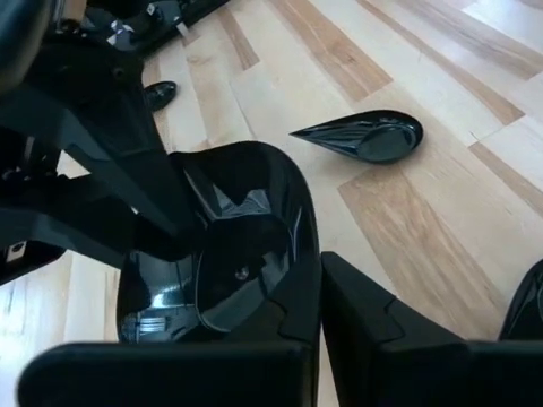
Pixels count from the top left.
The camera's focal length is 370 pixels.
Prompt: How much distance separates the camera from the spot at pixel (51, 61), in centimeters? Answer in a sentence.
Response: Looking through the camera, the spot at pixel (51, 61) is about 14.7 cm away.

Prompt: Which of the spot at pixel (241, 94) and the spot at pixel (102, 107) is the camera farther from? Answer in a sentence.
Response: As for the spot at pixel (241, 94) and the spot at pixel (102, 107), the farther away is the spot at pixel (241, 94).

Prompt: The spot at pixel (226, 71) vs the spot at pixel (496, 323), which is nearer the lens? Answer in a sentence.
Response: The spot at pixel (226, 71) and the spot at pixel (496, 323) differ in depth, and the closer of them is the spot at pixel (496, 323).

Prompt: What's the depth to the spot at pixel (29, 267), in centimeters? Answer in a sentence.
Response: In this image, the depth of the spot at pixel (29, 267) is roughly 23.0 cm.

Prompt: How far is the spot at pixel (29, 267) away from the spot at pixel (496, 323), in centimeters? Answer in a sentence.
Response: The straight-line distance between the spot at pixel (29, 267) and the spot at pixel (496, 323) is 27.0 cm.

